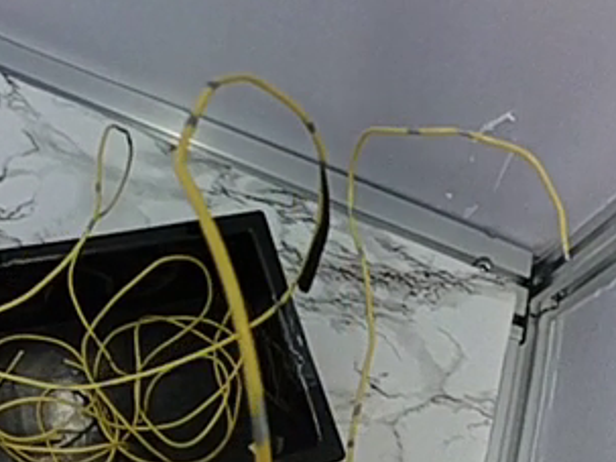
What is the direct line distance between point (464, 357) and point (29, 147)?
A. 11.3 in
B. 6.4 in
A
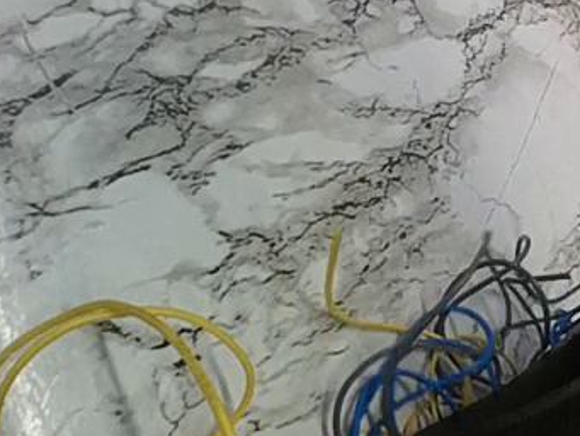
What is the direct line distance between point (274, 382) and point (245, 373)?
0.3 in
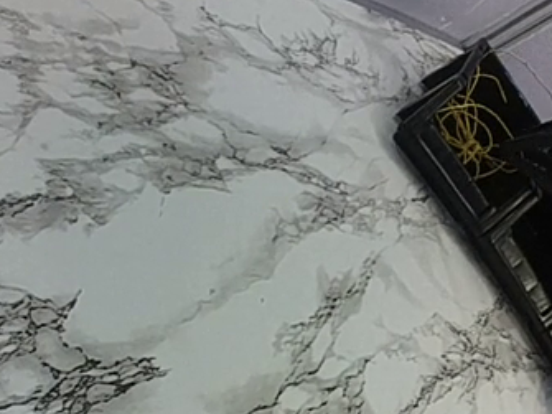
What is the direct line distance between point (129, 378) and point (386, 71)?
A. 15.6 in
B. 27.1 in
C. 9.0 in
A
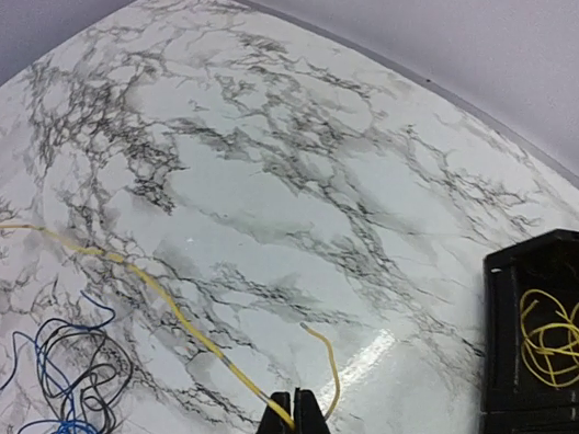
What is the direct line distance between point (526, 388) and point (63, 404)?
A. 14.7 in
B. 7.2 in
A
